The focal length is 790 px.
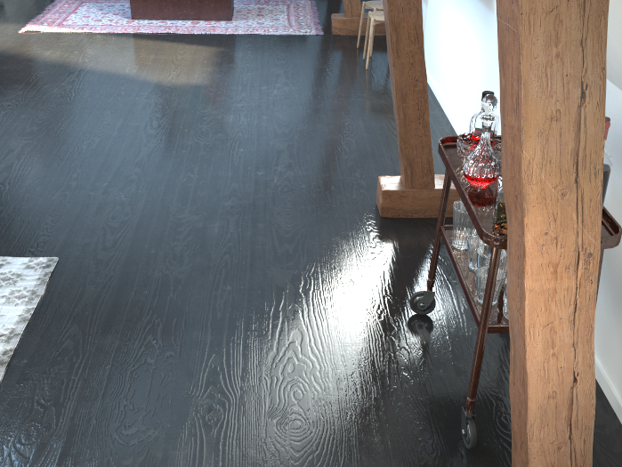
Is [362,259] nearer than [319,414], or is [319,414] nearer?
[319,414]

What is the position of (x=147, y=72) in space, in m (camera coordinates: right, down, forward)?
(-1.21, -1.19, 5.87)

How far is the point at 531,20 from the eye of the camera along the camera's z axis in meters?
1.30

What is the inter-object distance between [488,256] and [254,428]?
0.92 metres

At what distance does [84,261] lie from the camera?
134 inches

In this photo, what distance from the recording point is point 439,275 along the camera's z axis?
132 inches

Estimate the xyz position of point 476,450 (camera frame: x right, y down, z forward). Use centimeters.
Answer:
(51, 67, 241)

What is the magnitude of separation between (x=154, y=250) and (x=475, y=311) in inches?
65.1

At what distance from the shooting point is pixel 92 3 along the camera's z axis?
7889mm

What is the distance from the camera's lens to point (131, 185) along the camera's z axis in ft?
13.5

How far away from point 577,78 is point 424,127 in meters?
2.28

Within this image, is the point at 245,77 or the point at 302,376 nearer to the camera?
the point at 302,376

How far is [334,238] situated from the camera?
3617 mm

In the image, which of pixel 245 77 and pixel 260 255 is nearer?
pixel 260 255

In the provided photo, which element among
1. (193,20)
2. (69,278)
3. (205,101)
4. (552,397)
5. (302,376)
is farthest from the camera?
(193,20)

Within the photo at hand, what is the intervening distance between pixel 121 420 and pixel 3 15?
234 inches

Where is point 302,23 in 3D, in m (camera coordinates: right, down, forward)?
(-0.08, -1.94, 7.32)

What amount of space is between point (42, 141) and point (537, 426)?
3.67 metres

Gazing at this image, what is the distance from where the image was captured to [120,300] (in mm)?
3139

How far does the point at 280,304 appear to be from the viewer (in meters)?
3.13

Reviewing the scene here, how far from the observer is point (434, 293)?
3005 mm

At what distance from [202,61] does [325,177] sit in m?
2.36

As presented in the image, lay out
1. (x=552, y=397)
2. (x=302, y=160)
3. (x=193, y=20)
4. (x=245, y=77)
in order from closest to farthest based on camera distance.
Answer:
(x=552, y=397)
(x=302, y=160)
(x=245, y=77)
(x=193, y=20)
